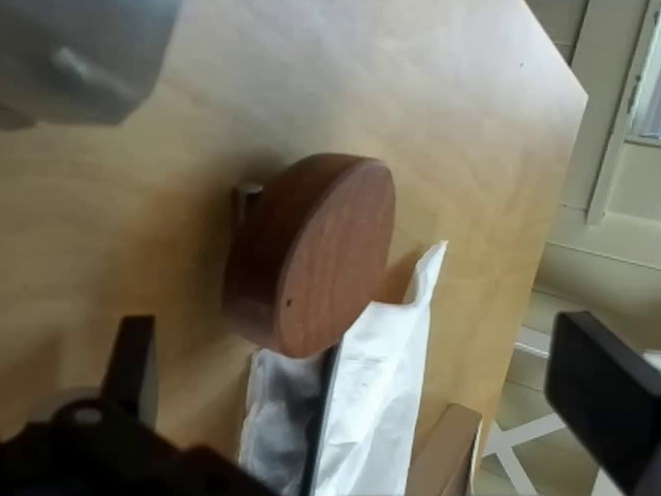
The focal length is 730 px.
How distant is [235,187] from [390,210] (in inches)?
2.13

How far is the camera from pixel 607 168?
1216 mm

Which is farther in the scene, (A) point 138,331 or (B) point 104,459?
(A) point 138,331

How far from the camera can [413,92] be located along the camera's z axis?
28.8 cm

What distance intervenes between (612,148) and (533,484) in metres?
0.54

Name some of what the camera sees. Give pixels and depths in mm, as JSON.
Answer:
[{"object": "brown wooden disc", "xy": [339, 259], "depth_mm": 203}]

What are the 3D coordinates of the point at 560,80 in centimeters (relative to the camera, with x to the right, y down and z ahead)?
(14.8, -11.0, 51.0)

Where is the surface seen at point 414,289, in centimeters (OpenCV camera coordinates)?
(3.4, 1.7, 32.0)

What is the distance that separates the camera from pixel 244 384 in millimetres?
232

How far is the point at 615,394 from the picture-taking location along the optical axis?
5.62 inches

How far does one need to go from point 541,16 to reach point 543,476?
73.0 centimetres

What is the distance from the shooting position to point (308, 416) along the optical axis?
0.862 ft

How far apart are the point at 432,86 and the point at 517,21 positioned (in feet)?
0.35

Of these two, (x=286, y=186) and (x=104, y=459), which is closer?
(x=104, y=459)

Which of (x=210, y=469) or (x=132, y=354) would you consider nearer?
(x=210, y=469)

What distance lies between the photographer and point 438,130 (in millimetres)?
324

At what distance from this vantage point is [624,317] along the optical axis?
121.1cm

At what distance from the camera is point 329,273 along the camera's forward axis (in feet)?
0.66
